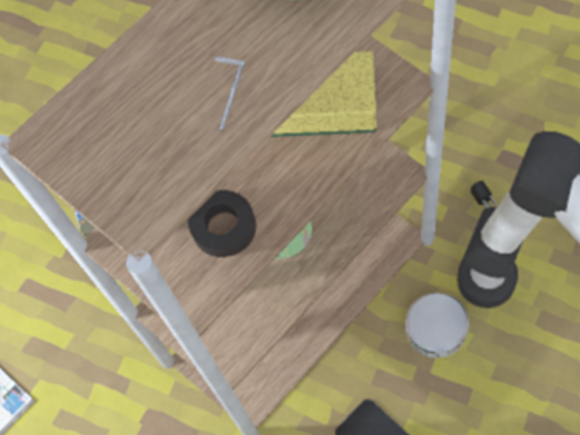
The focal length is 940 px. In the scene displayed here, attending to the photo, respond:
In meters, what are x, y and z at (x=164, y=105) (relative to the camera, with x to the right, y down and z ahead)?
(-0.099, -0.088, 0.774)

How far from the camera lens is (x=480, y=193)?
1332mm

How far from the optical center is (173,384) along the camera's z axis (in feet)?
4.21

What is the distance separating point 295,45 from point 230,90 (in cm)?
6.6

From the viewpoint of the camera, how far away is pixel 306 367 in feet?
4.16

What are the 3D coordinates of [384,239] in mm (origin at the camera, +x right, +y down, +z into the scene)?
(135, 32, 1337)

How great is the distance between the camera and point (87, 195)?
2.445ft

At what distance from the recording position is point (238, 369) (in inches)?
42.32

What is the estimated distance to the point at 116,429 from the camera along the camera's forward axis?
4.150 feet

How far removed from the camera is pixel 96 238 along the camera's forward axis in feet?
3.11

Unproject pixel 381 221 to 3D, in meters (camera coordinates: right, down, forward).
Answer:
(0.111, 0.005, 1.137)

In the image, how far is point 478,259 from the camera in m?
1.16

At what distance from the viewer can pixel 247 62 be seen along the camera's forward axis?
2.572 feet
